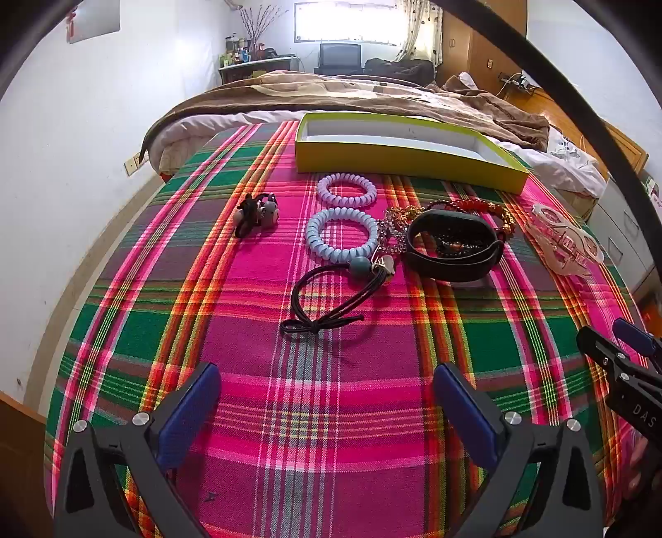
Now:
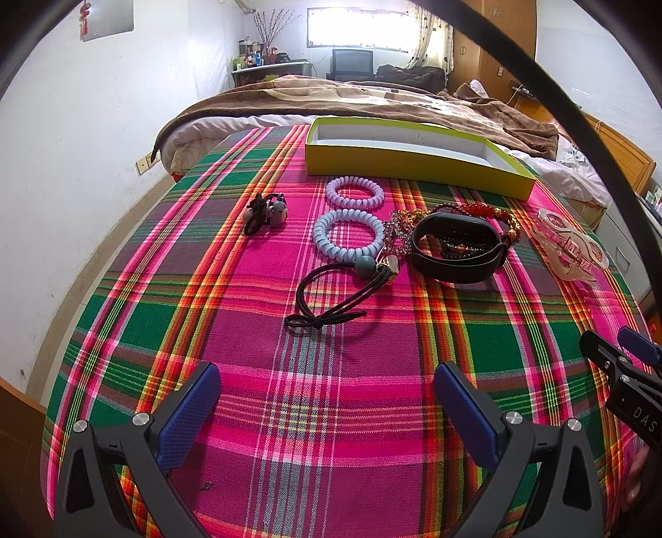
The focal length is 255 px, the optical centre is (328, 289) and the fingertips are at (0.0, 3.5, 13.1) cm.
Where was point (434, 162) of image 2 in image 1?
[426, 157]
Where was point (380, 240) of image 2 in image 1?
[375, 239]
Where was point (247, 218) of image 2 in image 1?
[238, 219]
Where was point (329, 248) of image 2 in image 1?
[323, 249]
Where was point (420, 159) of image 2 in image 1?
[412, 154]
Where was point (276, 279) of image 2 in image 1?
[269, 283]
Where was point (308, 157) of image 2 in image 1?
[298, 155]
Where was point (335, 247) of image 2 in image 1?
[329, 247]
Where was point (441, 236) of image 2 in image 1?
[436, 233]
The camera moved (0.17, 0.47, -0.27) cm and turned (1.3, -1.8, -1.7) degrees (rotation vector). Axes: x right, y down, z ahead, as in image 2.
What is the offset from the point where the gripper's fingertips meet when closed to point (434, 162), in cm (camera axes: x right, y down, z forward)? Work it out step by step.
Match in image 1: (426, 157)
Lens distortion: too large to triangulate
Depth by eye ≈ 22.1 cm
Right of the camera ≈ 10.9 cm
Down from the camera ≈ -13.0 cm
Offset = (right, down, depth) - fingertips = (10.9, -13.0, 22.1) - (0.0, 3.5, 13.1) = (10.9, -16.5, 9.0) cm
Between the fingers? no
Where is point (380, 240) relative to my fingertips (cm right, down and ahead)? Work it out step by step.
Match in image 1: (375, 239)
Lens distortion: small
Corrected for the turn = (375, 239) rotated by (-1.3, 1.8, 1.7) degrees = (385, 246)
Shift in y = 246 - 240 = 6 px, too small to triangulate
Depth by eye ≈ 16.6 cm
Right of the camera ≈ 3.5 cm
Down from the camera ≈ -3.3 cm
Offset = (right, down, depth) - fingertips = (3.5, -3.3, 16.6) - (0.0, 3.5, 13.1) = (3.5, -6.8, 3.5) cm
Between the fingers? no
